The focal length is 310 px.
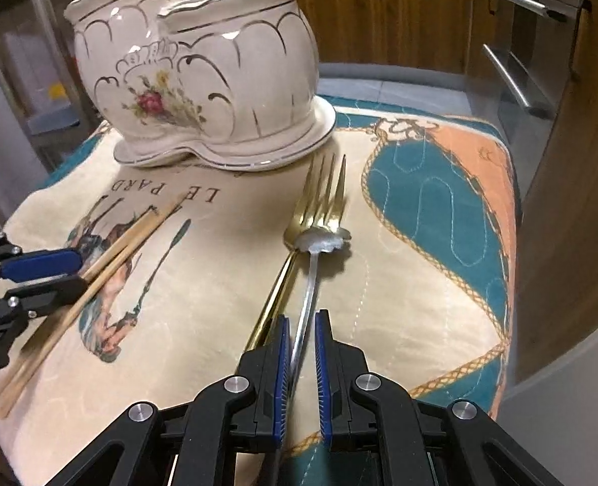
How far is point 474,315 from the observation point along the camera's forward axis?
118 mm

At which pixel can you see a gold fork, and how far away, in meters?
[318,196], 0.178 meters

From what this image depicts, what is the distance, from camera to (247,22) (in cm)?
12.0

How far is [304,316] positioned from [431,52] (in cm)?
157.8

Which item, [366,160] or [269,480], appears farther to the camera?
[366,160]

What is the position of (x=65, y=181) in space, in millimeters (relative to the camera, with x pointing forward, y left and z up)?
(252, 242, 64)

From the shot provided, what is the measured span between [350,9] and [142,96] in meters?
1.47

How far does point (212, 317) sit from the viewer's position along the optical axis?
138mm

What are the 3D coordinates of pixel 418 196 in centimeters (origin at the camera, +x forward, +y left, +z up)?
(16.8, -6.8, 2.6)

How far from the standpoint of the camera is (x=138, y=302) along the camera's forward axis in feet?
0.49

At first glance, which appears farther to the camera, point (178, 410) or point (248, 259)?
point (248, 259)

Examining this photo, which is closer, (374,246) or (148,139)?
(374,246)

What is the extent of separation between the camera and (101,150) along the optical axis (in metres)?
0.27

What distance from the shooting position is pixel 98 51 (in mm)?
135

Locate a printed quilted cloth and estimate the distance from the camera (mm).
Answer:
(429, 196), 167 mm

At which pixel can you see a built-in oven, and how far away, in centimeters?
(525,59), 48.7 centimeters

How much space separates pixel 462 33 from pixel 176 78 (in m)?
1.53

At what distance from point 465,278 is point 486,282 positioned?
0.037ft

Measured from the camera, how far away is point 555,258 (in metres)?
0.38

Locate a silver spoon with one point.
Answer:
(311,276)

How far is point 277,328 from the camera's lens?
10.8 centimetres
